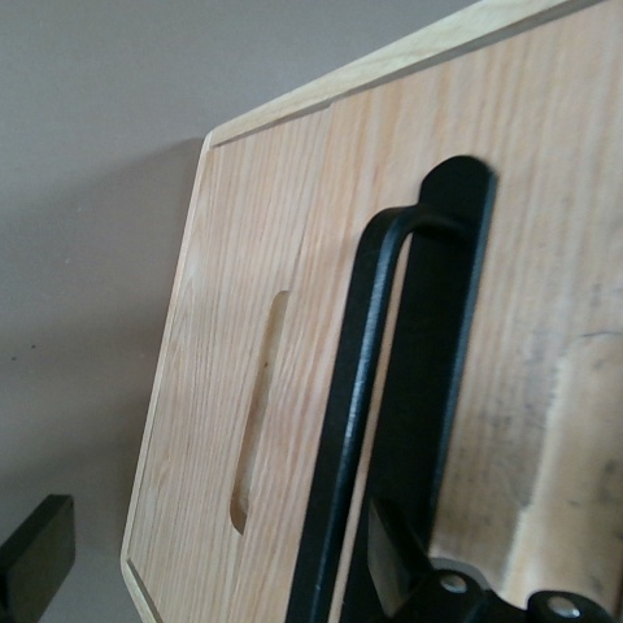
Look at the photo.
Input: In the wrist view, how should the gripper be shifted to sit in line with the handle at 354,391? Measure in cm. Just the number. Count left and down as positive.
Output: -4.2, -3.2
